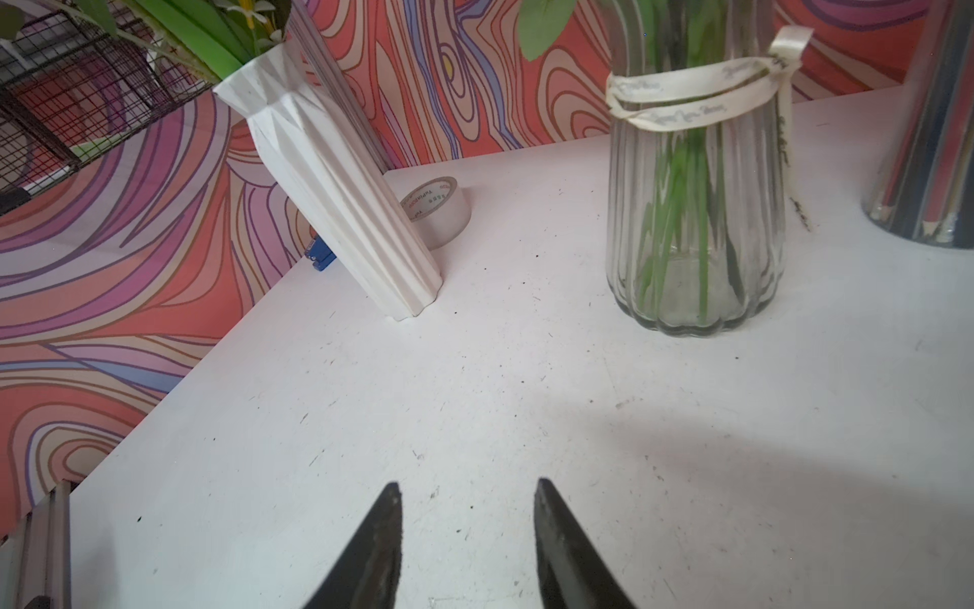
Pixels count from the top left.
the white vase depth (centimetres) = 27.5
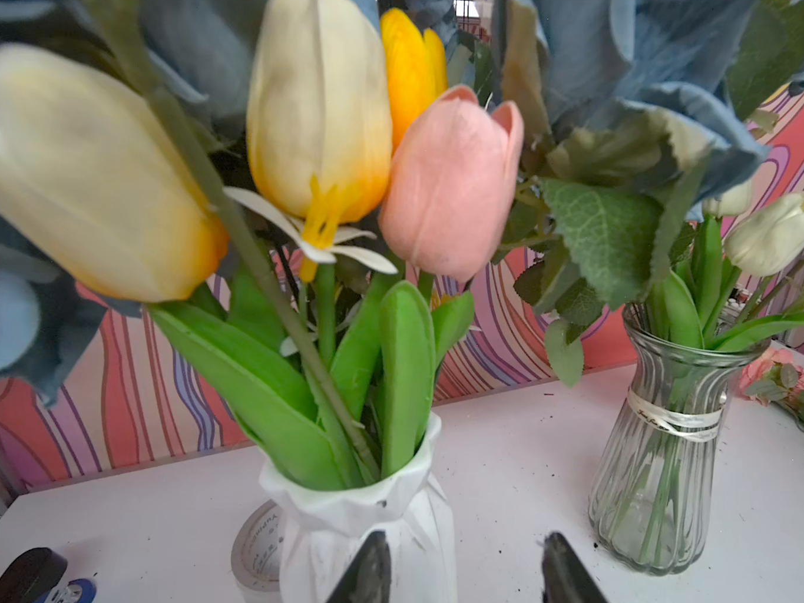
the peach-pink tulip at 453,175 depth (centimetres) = 9.3
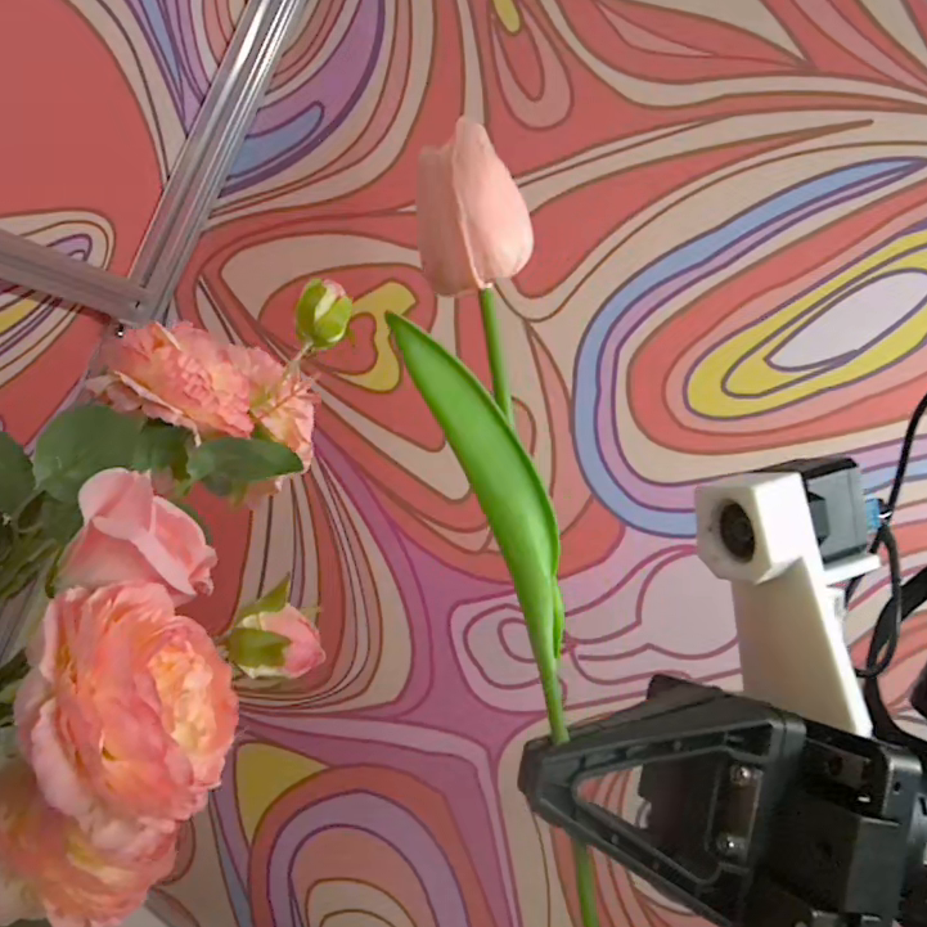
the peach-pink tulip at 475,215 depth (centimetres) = 25.0
